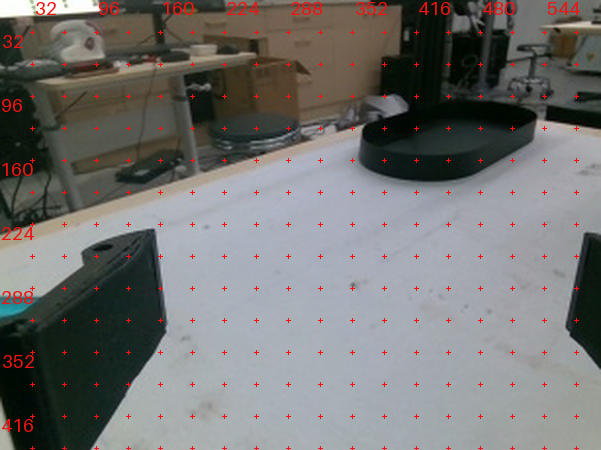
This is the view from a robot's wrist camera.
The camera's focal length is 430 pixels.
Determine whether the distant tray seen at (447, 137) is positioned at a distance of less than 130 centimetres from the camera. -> Yes.
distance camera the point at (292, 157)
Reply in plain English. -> The distance from the camera to the point at (292, 157) is 53.4 centimetres.
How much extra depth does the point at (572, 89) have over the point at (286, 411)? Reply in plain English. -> Compared with the point at (286, 411), the point at (572, 89) is farther from the lens by 361.9 centimetres.
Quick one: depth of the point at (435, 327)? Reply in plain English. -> The camera is separated from the point at (435, 327) by 25.0 centimetres.
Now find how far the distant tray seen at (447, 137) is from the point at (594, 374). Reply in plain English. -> A string stretched from the point at (594, 374) to the distant tray seen at (447, 137) would measure 42.7 centimetres.
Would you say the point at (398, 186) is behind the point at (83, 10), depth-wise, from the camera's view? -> No.
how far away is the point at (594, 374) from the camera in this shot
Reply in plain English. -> Relative to the camera, the point at (594, 374) sits at a depth of 21.1 centimetres.
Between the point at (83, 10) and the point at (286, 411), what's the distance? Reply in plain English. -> The real-world distance between the point at (83, 10) and the point at (286, 411) is approximately 171.9 centimetres.
